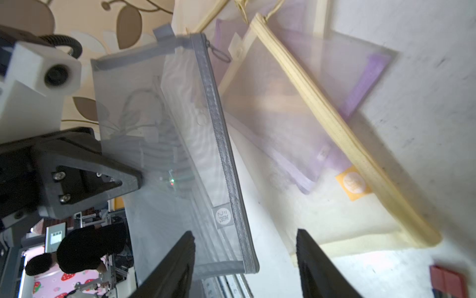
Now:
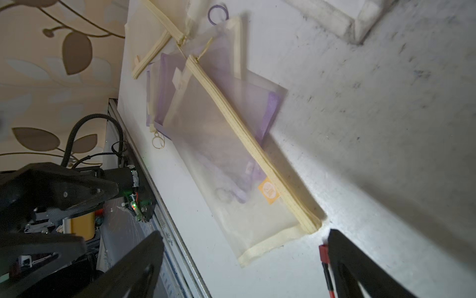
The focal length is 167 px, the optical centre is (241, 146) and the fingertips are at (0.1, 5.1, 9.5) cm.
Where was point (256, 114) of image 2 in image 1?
[343, 85]
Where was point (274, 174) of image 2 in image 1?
[366, 161]
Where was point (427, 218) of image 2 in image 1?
out of view
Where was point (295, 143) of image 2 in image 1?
[402, 125]
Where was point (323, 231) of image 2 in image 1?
[439, 247]
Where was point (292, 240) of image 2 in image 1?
[380, 250]
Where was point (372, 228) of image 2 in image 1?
out of view
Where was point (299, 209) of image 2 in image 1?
[403, 213]
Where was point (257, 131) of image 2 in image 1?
[343, 105]
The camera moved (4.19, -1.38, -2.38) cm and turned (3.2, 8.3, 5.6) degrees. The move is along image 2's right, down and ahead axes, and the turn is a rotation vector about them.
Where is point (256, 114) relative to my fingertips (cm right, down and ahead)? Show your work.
Same point in image 1: (343, 85)
Lens distortion: small
With the camera's turn undone = (343, 85) rotated by (-3.2, -8.3, -5.6) degrees = (306, 92)
Shift in x = 306 − 256 = 50 px
Pixels from centre = 306 − 241 = 65 px
Depth = (focal length × move right − pixels from centre × move ahead) / shift = (167 × 4.19 − 65 × (-2.38)) / 50 = (699.73 − (-154.7)) / 50 = 854.43 / 50 = 17.1 cm
Right of the camera ≈ 1.5 cm
Down from the camera ≈ -3.0 cm
From the fingertips = (right, down, depth) − fingertips = (1.5, -3.0, 17.1) − (0.1, 5.1, 9.5) = (1.4, -8.1, 7.6) cm
Between the fingers? no
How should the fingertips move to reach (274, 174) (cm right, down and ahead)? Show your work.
Same point in image 1: (366, 161)
Lens distortion: small
With the camera's turn undone = (366, 161) rotated by (-3.2, -8.3, -5.6) degrees = (333, 159)
Shift in x = 333 − 274 = 59 px
Pixels from centre = 333 − 241 = 92 px
Depth = (focal length × move right − pixels from centre × move ahead) / shift = (167 × 4.19 − 92 × (-2.38)) / 59 = (699.73 − (-218.96)) / 59 = 918.69 / 59 = 15.6 cm
Right of the camera = (x − centre x) × depth / focal length = (274 − 241) × 15.6 / 167 = 3.1 cm
Down from the camera = (y − centre y) × depth / focal length = (174 − 146) × 15.6 / 167 = 2.6 cm
From the fingertips = (right, down, depth) − fingertips = (3.1, 2.6, 15.6) − (0.1, 5.1, 9.5) = (3.0, -2.5, 6.1) cm
Between the fingers? no
